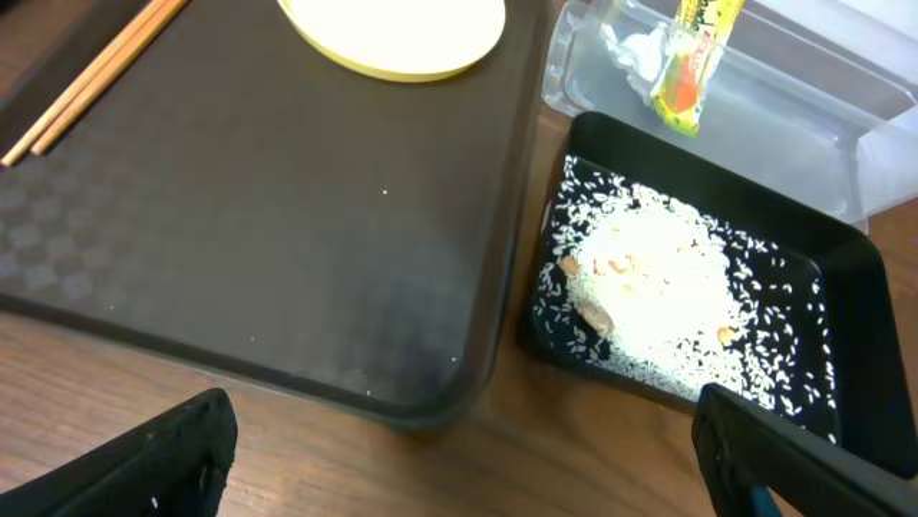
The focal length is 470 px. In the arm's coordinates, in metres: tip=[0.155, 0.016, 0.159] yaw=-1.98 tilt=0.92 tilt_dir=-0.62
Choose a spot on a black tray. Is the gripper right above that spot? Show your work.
Black tray: pixel (260, 223)
Going straight down, the gripper lands at: (370, 463)
Error right in the image ≈ -0.077 m
Error up in the image ≈ 0.130 m
Image right, in the arm's axes = (cos(yaw), sin(yaw)) = (cos(-1.98), sin(-1.98)) = (-0.398, -0.917)
Image up, in the arm's axes = (-sin(yaw), cos(yaw)) = (0.917, -0.398)
Move = error right × image right + error up × image up = -0.077 × (-0.398, -0.917) + 0.130 × (0.917, -0.398) = (0.150, 0.019) m
Target = tip + move = (0.155, 0.016) + (0.150, 0.019) = (0.305, 0.035) m
Distance to move = √(0.150² + 0.019²) = 0.151 m
Lined up (within 0.02 m)? 0.151 ≥ 0.02, so no
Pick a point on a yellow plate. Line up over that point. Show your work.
Yellow plate: pixel (403, 40)
Going straight down, the gripper lands at: (370, 463)
Error right in the image ≈ -0.003 m
Error up in the image ≈ 0.301 m
Image right, in the arm's axes = (cos(yaw), sin(yaw)) = (cos(-1.98), sin(-1.98)) = (-0.398, -0.917)
Image up, in the arm's axes = (-sin(yaw), cos(yaw)) = (0.917, -0.398)
Move = error right × image right + error up × image up = -0.003 × (-0.398, -0.917) + 0.301 × (0.917, -0.398) = (0.277, -0.117) m
Target = tip + move = (0.155, 0.016) + (0.277, -0.117) = (0.432, -0.101) m
Distance to move = √(0.277² + (-0.117)²) = 0.301 m
Lined up already (within 0.02 m)? 0.301 ≥ 0.02, so no
